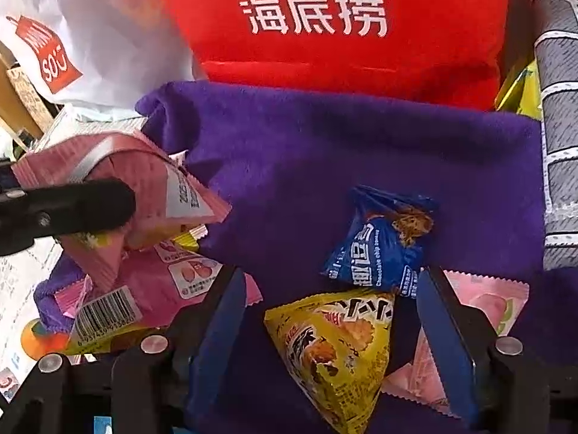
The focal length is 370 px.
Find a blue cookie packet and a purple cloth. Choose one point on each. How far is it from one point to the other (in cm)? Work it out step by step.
Blue cookie packet: at (382, 241), depth ≈ 18.8 cm
Purple cloth: at (355, 154), depth ≈ 24.5 cm
Gap across the image ≈ 4.9 cm
Depth gap = 24.5 - 18.8 = 5.7 cm
Total distance = √(gap across the image² + depth gap²) = √(4.9² + 5.7²) = 7.5 cm
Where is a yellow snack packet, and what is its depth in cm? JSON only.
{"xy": [343, 359], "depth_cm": 12.9}
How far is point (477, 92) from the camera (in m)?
0.214
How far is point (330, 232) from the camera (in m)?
0.219
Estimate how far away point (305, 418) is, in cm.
15.6
